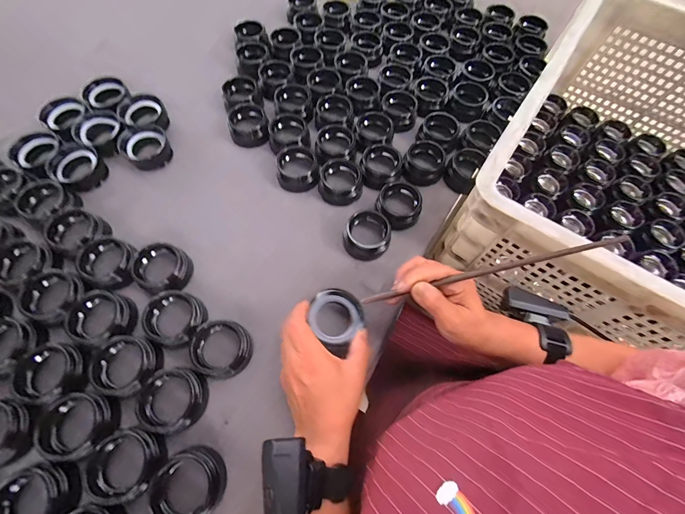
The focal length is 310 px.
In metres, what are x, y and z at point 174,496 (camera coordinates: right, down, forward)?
(-0.172, 0.245, 0.317)

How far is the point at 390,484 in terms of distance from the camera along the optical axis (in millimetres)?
237

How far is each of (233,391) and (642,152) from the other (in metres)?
0.888

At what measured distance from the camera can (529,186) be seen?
622 mm

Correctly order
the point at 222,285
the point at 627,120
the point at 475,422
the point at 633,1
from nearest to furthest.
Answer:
1. the point at 475,422
2. the point at 222,285
3. the point at 633,1
4. the point at 627,120

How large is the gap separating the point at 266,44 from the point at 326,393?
63.8 cm

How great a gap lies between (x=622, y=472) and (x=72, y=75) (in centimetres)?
105.4

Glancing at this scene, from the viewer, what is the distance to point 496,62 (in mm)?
614

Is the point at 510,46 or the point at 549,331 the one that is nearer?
the point at 549,331

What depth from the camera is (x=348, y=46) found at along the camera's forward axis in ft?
1.975

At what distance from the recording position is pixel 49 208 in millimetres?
436

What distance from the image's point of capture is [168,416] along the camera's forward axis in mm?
344

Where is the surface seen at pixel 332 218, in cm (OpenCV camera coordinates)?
(-1.5, -5.8, 46.8)

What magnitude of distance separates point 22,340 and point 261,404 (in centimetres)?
29.1

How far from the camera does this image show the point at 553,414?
221mm

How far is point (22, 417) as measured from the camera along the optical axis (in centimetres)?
33.5

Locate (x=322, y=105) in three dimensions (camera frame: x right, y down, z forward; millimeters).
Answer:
(-34, -262, 536)

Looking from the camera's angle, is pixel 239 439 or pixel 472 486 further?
pixel 239 439

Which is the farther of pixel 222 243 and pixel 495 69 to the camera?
pixel 495 69

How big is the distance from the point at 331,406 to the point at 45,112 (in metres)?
0.618

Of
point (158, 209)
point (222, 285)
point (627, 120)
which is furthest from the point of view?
point (627, 120)

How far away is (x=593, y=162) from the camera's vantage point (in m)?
0.639

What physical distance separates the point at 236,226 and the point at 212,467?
29.9cm
